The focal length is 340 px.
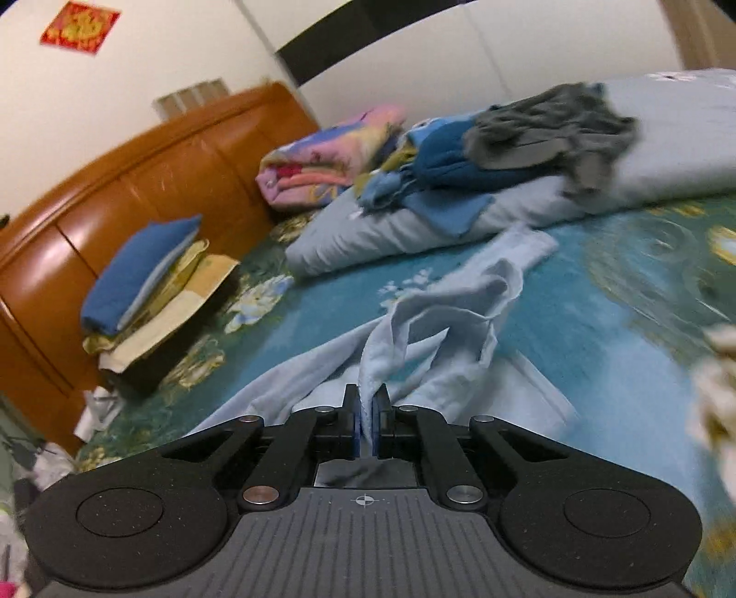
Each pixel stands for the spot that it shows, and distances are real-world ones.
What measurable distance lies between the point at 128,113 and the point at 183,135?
30.3cm

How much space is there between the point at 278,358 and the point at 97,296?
1.687 feet

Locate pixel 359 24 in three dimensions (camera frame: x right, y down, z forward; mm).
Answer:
(-22, -1530, 1331)

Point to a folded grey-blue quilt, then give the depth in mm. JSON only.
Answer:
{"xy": [368, 235], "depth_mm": 568}

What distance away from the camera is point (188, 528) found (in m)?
0.044

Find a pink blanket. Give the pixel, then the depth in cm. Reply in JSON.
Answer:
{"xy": [322, 166], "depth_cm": 112.5}

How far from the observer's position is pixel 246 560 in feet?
0.129

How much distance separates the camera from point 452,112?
59.73 inches

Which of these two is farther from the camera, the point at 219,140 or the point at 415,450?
the point at 219,140

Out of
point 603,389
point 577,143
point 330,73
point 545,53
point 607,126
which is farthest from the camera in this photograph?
point 330,73

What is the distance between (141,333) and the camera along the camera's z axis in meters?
0.645

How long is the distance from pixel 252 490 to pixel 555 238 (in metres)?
0.447

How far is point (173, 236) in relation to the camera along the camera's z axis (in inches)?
29.93

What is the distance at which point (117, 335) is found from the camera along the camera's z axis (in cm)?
60.7

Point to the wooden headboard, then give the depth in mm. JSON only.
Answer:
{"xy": [138, 184], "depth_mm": 873}

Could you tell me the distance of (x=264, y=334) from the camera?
612mm

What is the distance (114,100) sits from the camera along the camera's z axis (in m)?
0.884

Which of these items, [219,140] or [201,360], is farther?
[219,140]

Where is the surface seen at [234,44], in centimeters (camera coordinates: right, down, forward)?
(-72.4, -151.2, 138.2)

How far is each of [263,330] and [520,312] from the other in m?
0.462
